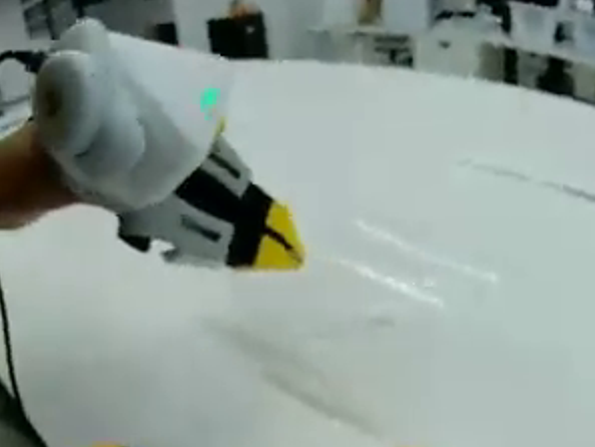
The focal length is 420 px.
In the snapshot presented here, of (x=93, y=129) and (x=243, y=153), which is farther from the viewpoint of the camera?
(x=243, y=153)

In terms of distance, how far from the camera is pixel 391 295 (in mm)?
329

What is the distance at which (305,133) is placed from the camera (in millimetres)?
622

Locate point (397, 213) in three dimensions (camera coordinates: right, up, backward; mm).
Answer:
(104, 11, -433)

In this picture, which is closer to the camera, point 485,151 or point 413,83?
point 485,151

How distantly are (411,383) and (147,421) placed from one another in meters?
0.171

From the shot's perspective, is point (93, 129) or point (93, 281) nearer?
point (93, 129)

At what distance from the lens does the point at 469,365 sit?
26.8 cm

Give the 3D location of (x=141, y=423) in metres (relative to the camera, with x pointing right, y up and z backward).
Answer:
(-0.094, -0.124, -0.228)

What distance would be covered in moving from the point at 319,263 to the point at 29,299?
26.2cm

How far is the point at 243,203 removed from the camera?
23.6 centimetres

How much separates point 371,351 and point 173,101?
0.703 ft

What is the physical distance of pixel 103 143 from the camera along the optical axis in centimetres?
13.7

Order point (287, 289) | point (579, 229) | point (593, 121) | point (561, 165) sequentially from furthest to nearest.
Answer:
point (593, 121) > point (561, 165) > point (579, 229) > point (287, 289)

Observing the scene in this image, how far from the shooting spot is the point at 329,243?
0.390 metres

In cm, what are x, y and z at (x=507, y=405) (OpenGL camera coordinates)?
(14.2, -11.7, -23.7)

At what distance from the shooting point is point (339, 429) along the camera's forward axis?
0.230 meters

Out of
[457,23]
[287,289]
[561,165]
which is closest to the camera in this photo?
[287,289]

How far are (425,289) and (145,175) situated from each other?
0.254m

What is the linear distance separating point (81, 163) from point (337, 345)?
0.212 metres

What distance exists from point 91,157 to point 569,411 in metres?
0.315

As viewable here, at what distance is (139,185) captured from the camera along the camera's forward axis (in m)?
0.155

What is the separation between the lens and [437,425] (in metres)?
0.229
